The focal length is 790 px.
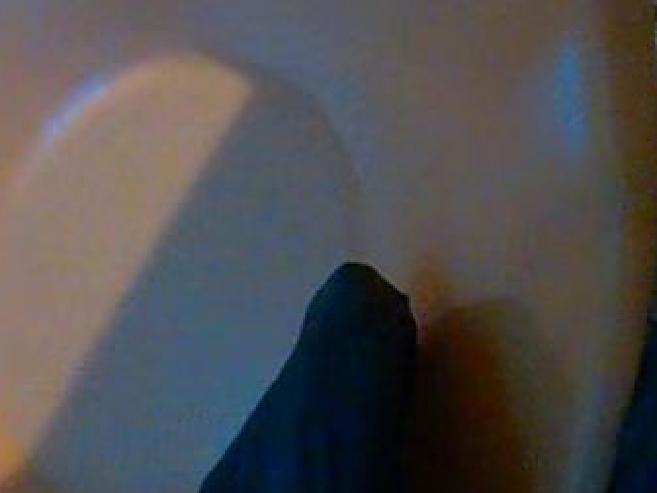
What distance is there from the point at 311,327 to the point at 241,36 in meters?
0.08

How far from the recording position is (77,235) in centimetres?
16.3

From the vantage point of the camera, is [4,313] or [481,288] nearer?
[481,288]

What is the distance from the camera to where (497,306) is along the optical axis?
80 millimetres

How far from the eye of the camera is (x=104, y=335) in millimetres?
155

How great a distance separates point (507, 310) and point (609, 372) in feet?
0.06

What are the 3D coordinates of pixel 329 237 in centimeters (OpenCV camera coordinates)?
(0.0, -0.1, 12.7)

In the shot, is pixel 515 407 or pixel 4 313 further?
pixel 4 313

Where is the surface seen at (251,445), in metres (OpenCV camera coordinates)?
(-0.006, 0.017, 0.068)

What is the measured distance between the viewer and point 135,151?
0.521 feet

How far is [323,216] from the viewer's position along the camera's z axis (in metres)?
0.13

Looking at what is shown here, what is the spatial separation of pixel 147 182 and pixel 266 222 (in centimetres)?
3.2

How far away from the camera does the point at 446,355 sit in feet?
0.28

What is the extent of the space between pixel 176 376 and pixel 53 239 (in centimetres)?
4.5

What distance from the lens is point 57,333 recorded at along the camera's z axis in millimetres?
162

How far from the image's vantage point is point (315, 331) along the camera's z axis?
0.08 meters

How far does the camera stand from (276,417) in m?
0.07

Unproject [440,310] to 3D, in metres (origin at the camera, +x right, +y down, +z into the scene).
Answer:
(0.014, 0.008, 0.093)
